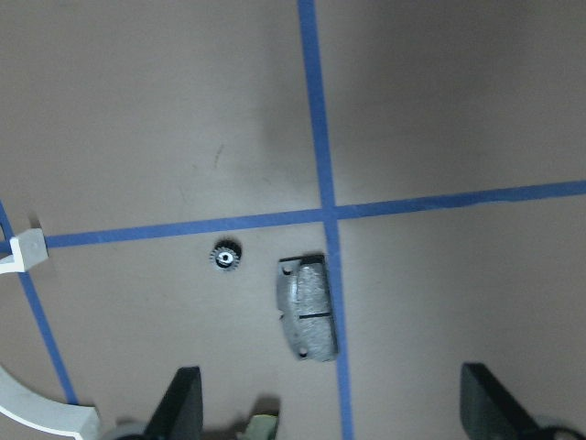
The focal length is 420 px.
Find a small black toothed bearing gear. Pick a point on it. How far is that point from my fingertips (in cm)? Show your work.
Where the fingertips would meet: pixel (328, 374), depth: about 16.0 cm
Small black toothed bearing gear: pixel (224, 256), depth: about 31.0 cm
Ahead = object depth - fingertip depth = 31.0 - 16.0 = 15.0 cm
Right of the fingertips: about -6.4 cm
Down from the fingertips: about -3.2 cm
Total distance = sqrt(ahead^2 + right^2 + down^2) = sqrt(15.0^2 + (-6.4)^2 + (-3.2)^2) = 16.6 cm
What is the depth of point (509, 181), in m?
0.28
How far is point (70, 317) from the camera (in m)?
0.35
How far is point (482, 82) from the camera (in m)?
0.26
